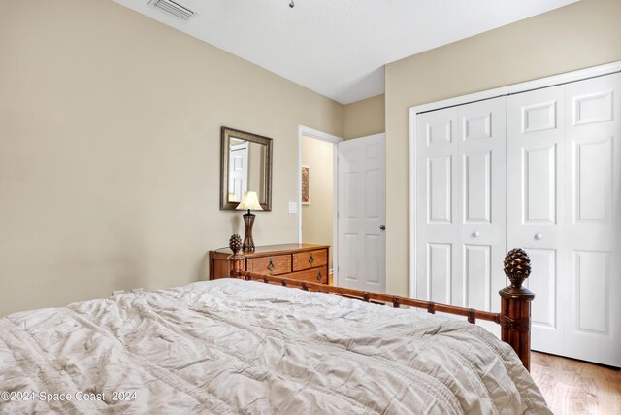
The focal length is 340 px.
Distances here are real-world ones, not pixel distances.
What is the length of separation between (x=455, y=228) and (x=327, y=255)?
4.19ft

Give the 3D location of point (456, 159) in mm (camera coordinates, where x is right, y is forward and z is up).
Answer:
(1327, 3055, 432)

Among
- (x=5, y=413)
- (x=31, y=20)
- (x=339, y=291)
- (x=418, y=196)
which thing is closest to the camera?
(x=5, y=413)

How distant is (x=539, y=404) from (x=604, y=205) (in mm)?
2066

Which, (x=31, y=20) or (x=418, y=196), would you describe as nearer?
(x=31, y=20)

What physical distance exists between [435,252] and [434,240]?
0.36ft

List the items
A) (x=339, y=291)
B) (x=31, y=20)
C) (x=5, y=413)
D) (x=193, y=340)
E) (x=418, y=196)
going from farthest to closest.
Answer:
(x=418, y=196), (x=31, y=20), (x=339, y=291), (x=193, y=340), (x=5, y=413)

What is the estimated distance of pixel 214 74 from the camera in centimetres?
313

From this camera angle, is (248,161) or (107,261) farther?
(248,161)

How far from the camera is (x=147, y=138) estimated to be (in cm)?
263

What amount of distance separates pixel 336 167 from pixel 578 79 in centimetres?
267

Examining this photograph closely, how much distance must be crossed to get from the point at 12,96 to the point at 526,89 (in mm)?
3608

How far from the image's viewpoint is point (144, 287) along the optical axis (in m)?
2.59

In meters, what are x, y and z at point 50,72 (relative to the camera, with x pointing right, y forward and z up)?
(-1.68, 2.17, 0.87)

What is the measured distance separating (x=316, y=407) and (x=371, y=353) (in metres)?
0.30

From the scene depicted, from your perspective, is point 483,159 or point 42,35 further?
point 483,159

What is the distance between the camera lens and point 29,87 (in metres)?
2.08

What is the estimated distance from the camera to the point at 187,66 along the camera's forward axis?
9.56 feet

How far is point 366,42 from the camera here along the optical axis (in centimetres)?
305

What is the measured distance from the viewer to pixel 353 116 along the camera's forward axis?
4.63 meters

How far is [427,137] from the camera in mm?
3250

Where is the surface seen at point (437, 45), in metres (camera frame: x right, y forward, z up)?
(1.17, 3.12, 1.50)

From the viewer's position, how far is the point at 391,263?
11.4 ft
